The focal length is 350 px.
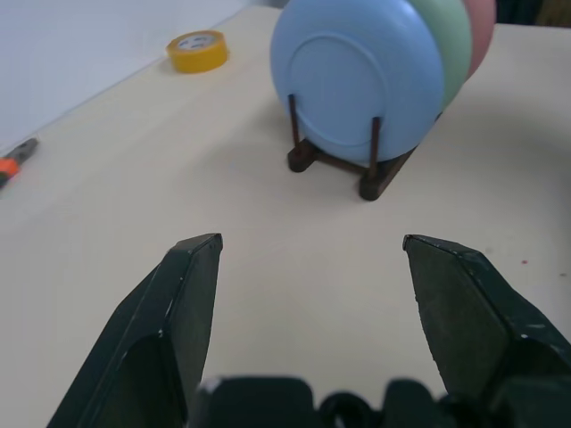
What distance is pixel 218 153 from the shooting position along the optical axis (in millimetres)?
447

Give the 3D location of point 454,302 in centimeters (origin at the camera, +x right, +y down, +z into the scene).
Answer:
(3.6, 1.9, 7.5)

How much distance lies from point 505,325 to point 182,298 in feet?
0.19

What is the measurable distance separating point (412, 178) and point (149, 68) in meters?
0.53

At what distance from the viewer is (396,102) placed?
300 mm

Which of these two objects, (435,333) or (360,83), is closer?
(435,333)

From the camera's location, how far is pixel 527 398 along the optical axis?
0.174 ft

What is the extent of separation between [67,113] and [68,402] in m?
0.65

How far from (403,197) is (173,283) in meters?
0.33

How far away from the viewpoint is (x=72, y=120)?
55.5 centimetres

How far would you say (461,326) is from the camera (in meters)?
0.07

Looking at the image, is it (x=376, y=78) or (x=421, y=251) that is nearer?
(x=421, y=251)

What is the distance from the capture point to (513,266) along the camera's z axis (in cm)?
29.5

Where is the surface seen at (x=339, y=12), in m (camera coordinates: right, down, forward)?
(0.043, -0.162, 0.277)

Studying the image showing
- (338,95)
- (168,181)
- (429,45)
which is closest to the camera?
(429,45)

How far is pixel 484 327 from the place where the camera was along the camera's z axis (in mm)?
65

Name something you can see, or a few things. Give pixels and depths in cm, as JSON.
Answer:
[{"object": "blue plate", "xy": [358, 85], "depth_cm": 30.7}]

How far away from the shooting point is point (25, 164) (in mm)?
488
